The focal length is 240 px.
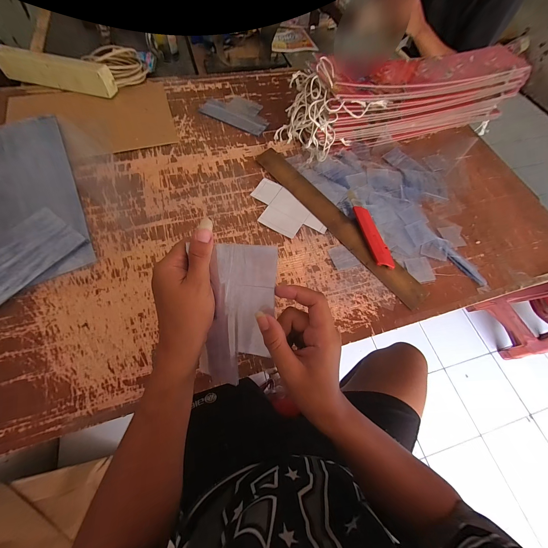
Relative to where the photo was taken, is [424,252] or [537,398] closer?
[424,252]

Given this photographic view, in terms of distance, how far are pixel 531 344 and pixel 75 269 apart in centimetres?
179.5

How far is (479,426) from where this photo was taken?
3.767ft

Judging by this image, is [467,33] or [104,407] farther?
[467,33]

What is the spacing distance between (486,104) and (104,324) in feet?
3.35

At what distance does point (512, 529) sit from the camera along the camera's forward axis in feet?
3.45

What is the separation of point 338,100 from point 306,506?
0.65m

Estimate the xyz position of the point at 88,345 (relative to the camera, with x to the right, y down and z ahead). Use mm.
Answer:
(-277, 106, 354)

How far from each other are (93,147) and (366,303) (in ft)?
2.11

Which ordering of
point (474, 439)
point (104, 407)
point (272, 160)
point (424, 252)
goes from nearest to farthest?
point (104, 407)
point (424, 252)
point (272, 160)
point (474, 439)

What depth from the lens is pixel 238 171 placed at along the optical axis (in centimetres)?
51.5

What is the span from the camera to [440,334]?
4.566 ft

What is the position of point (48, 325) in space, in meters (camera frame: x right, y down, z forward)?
(-0.341, 0.078, 0.359)

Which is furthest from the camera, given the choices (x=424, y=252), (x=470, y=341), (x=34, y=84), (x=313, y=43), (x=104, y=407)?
(x=470, y=341)

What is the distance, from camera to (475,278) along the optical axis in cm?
44.3

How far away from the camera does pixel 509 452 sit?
1.11m

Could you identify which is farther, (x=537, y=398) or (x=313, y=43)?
(x=537, y=398)

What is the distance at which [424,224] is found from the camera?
477 millimetres

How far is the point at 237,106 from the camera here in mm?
605

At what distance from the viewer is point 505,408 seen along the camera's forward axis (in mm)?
1203

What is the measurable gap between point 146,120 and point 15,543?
111.3cm

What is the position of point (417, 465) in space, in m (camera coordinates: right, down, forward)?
(0.189, 0.252, 0.312)

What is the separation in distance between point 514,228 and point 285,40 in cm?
91.1
